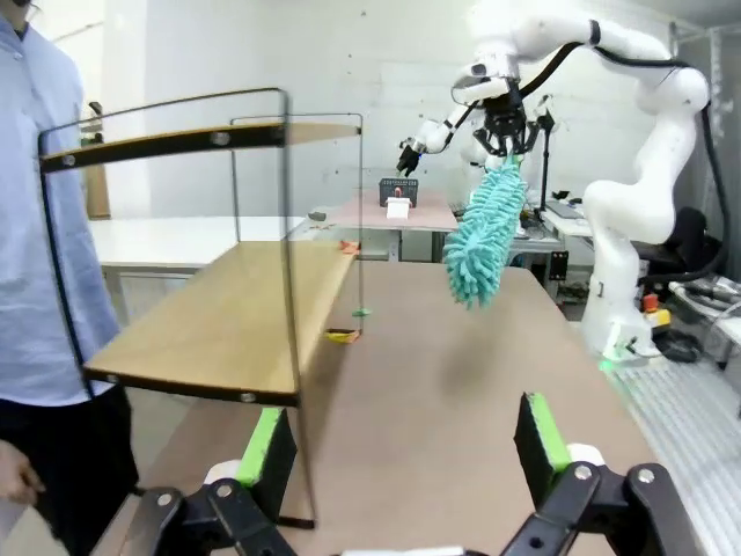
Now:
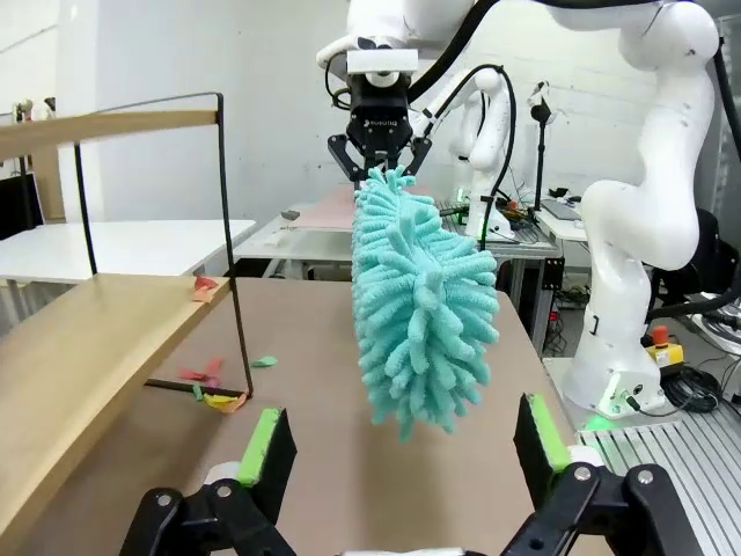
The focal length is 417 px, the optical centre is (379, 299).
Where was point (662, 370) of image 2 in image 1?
[653, 329]
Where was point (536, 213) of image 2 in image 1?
[542, 213]
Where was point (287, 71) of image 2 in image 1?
[307, 81]
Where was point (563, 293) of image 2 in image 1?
[566, 289]
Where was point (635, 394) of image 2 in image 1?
[632, 343]
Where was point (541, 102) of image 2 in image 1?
[545, 113]
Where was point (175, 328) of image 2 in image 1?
[346, 266]
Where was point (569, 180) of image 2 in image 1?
[569, 182]
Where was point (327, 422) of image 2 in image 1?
[422, 346]
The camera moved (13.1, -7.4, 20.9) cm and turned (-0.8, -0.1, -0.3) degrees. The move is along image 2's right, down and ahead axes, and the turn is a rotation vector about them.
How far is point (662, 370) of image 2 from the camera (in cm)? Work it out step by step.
Same point in image 1: (653, 329)
Lens distortion: too large to triangulate
Depth: about 70.1 cm
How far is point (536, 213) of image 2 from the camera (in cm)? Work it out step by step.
Same point in image 1: (542, 213)
Lens distortion: too large to triangulate
Depth: about 197.4 cm
